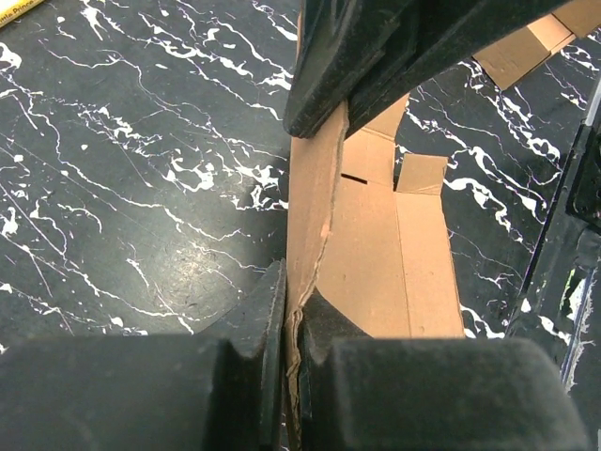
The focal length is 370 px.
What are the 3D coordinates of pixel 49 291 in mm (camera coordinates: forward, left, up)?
(273, 183, -48)

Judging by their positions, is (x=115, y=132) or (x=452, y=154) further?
(x=452, y=154)

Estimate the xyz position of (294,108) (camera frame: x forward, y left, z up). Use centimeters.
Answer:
(12.5, 0.0, 4.0)

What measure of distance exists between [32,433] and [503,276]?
1.347ft

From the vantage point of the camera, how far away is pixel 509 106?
42.3cm

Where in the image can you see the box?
(315,225)

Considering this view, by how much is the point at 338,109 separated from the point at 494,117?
1.243ft

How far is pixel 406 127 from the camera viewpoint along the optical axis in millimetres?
382

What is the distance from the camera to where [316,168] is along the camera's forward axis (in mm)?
119

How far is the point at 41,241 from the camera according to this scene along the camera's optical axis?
28.0 cm

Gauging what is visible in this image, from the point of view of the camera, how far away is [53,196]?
289 millimetres

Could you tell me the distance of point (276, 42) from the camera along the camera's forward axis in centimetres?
37.1

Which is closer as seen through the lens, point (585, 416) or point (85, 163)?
point (85, 163)

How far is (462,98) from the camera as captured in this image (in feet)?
1.344

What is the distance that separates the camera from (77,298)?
0.276m

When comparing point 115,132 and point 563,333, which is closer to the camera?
point 115,132

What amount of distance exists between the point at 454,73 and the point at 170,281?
0.376 meters

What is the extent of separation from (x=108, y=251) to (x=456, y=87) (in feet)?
1.292
